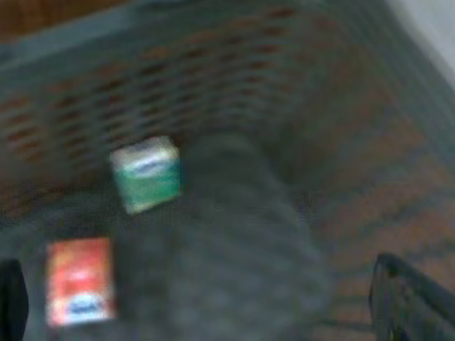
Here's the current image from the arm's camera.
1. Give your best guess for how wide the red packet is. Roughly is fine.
~0.06 m
